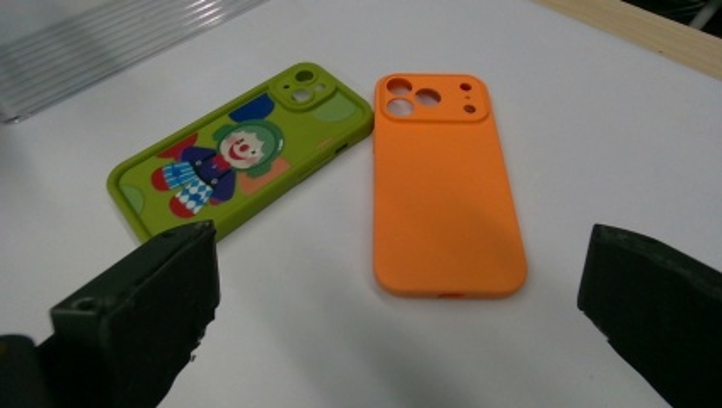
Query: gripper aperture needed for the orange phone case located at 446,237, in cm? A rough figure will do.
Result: Best guess: 7 centimetres.
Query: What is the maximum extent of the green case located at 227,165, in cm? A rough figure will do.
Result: About 15 centimetres.
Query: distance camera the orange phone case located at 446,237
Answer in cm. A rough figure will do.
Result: Depth: 19 centimetres.
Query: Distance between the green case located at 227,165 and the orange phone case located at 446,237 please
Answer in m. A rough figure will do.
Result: ~0.13 metres
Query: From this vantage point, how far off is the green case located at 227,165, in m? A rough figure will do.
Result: 0.21 metres or so.
